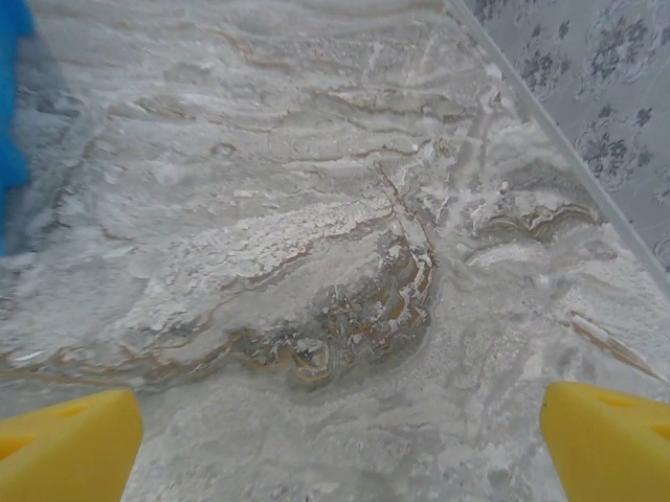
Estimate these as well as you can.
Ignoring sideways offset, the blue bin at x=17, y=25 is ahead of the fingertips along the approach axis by 9.5in.
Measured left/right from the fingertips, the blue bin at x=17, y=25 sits 8.4in to the left.
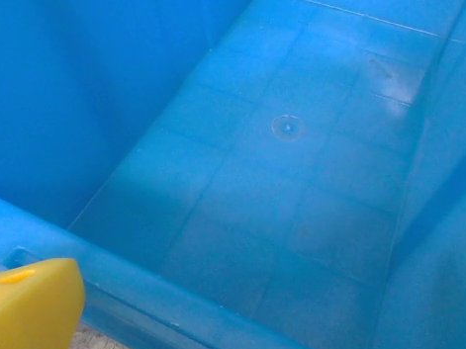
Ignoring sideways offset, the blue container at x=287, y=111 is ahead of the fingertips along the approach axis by 4.7in.
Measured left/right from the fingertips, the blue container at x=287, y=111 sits 0.4in to the right.
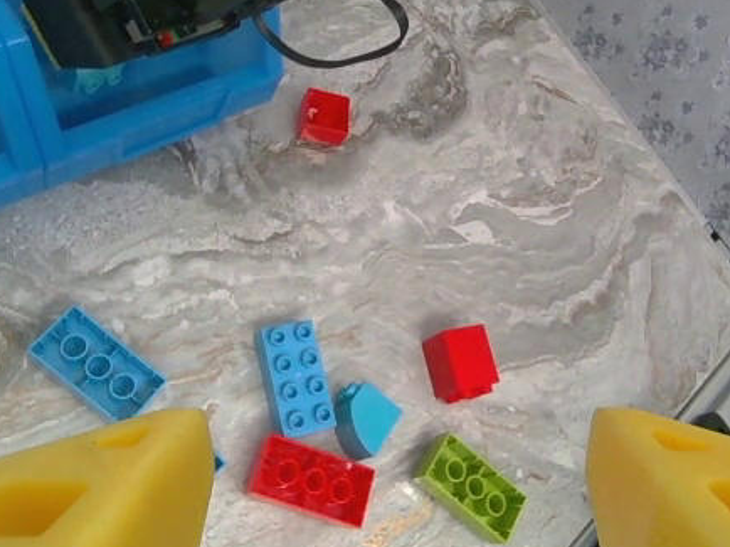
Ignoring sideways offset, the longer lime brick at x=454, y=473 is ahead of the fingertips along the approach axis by 8.6in.
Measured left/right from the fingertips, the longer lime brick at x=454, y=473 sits 1.4in to the right.
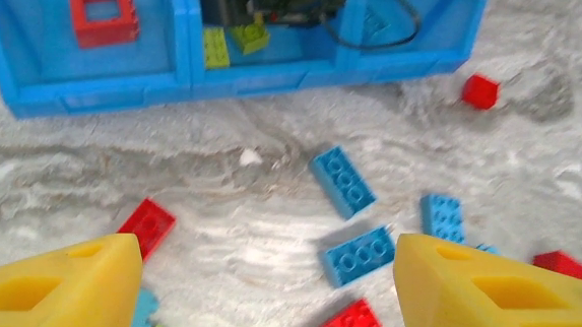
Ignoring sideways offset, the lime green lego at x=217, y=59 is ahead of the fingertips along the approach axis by 12.8in.
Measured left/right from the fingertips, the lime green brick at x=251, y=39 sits 0.7in to the left.
